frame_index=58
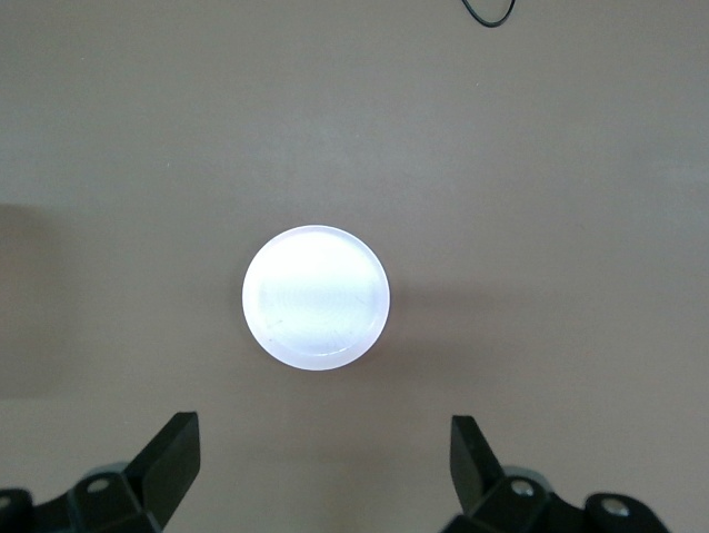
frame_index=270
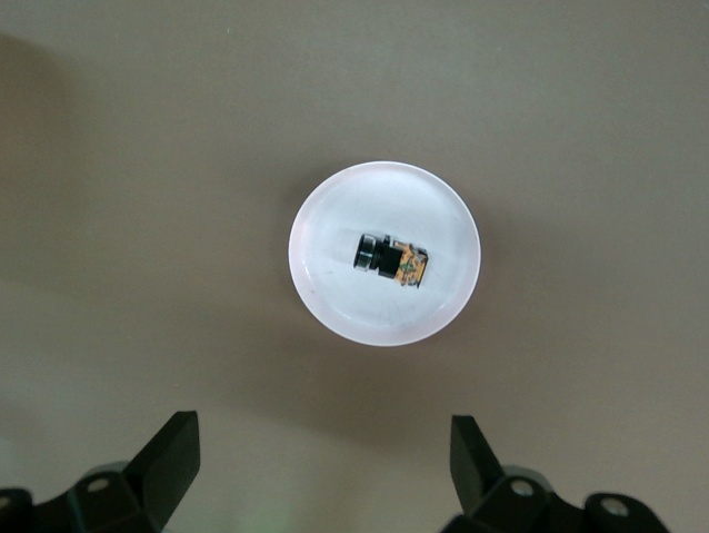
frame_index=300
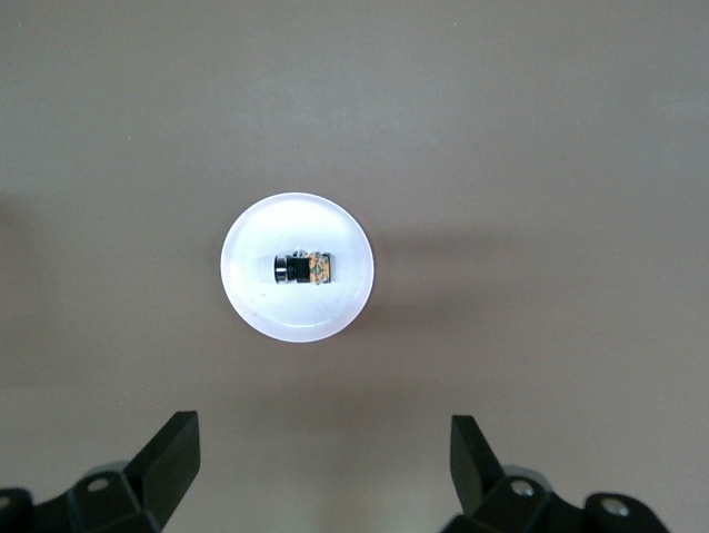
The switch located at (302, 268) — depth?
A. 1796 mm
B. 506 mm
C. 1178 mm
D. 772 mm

B.

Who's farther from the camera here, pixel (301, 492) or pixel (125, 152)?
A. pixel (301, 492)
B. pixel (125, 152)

A.

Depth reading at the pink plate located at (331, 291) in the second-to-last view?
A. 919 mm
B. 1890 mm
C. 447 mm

C.

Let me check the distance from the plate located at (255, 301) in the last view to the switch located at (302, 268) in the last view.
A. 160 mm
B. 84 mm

B.

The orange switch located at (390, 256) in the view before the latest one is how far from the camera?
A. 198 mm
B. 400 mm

B.

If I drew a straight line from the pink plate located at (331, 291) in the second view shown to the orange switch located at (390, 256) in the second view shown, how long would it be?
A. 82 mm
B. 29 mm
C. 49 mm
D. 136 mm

A.

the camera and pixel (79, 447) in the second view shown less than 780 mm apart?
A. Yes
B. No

A.

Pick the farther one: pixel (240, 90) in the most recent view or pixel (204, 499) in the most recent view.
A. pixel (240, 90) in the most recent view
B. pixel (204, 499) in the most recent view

B.

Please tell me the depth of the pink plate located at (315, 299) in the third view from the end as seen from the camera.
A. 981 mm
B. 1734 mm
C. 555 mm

C.

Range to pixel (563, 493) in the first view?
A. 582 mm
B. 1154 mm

A.

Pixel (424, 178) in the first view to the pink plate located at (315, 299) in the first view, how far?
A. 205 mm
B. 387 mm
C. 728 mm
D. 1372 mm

A.

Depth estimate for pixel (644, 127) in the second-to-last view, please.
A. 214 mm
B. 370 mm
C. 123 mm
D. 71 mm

B.

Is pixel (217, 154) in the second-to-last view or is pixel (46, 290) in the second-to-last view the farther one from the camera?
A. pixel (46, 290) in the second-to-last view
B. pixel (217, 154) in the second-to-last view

A.

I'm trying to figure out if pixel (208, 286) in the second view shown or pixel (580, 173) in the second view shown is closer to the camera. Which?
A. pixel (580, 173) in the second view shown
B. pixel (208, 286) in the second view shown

A.

